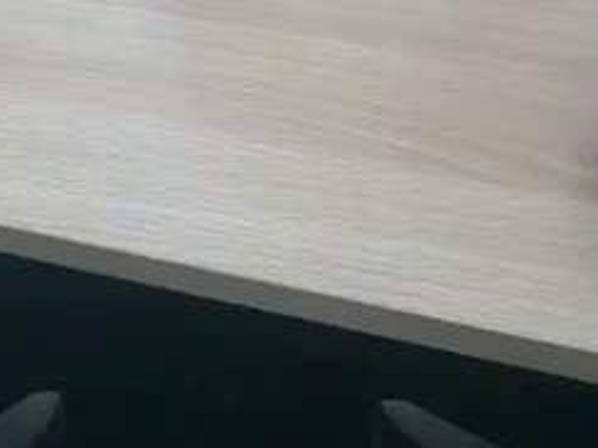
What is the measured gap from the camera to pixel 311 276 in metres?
0.20

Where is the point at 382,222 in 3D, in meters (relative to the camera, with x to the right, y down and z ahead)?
(0.020, 0.000, 0.212)

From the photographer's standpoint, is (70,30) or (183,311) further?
(183,311)

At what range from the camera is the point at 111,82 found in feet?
0.79

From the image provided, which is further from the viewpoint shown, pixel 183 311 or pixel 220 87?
pixel 183 311

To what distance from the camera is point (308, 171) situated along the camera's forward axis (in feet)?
0.73

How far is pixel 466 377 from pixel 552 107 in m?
0.15

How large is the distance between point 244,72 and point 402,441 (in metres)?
0.17

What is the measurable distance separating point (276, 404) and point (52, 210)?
166 millimetres

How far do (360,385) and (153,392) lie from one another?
0.09 meters

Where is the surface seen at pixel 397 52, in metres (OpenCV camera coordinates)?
(0.028, -0.052, 0.260)

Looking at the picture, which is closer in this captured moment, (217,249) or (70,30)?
(217,249)

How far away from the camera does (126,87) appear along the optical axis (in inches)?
9.50

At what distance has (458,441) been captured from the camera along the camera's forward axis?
9.2 cm

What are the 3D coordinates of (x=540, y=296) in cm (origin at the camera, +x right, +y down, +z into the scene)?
(5.5, 1.8, 20.0)

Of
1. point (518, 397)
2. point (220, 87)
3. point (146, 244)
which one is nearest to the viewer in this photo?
point (146, 244)

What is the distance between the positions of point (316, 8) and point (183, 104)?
64 mm

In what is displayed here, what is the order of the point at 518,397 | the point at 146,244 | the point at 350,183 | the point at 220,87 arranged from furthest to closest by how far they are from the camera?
the point at 518,397, the point at 220,87, the point at 350,183, the point at 146,244

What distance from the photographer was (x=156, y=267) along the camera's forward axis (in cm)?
20.0

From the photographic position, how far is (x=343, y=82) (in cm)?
24.9

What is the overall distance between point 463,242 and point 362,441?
0.489 feet

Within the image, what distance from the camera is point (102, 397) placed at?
1.087ft

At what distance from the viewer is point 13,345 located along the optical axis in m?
0.34
